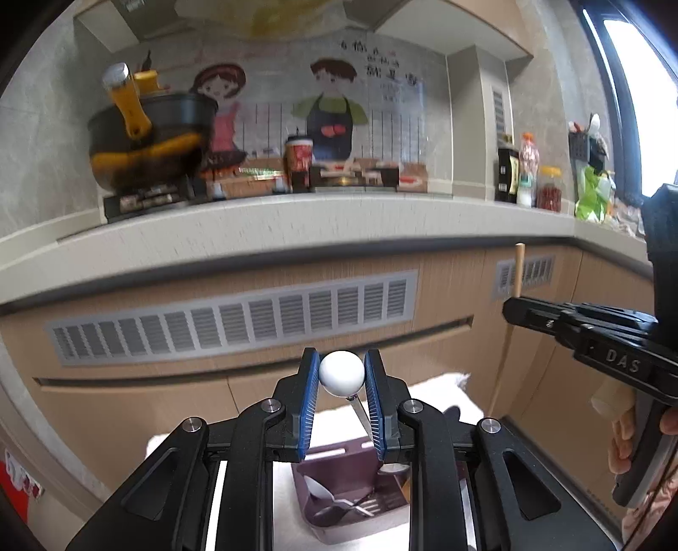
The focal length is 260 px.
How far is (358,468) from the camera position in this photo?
238 millimetres

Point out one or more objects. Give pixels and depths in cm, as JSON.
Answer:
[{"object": "purple caddy", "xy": [339, 488], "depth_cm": 24.7}, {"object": "wood cabinet fronts", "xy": [170, 403], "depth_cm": 31.1}, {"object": "spoon", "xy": [318, 488], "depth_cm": 20.2}]

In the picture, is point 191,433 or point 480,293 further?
point 480,293

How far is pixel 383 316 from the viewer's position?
1.240 feet

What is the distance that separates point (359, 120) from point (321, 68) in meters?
0.245

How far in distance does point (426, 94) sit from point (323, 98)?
1.455 ft

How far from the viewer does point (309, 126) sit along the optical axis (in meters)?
0.741

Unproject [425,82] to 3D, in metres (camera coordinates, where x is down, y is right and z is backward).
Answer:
(-0.838, 0.351, -0.786)

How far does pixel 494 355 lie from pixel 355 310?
0.426 meters

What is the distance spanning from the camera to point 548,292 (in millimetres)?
559

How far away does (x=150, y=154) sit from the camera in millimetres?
321

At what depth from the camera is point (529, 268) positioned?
0.482m

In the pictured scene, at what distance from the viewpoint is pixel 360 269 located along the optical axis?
13.34 inches

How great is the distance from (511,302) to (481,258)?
0.983 feet

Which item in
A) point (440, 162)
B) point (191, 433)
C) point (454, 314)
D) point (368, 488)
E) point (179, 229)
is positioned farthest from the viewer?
point (440, 162)

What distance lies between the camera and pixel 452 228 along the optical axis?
33.6 centimetres

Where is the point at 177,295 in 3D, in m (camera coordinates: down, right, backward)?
(0.011, -0.195, -0.268)

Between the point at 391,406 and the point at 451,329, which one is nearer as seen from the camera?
the point at 391,406
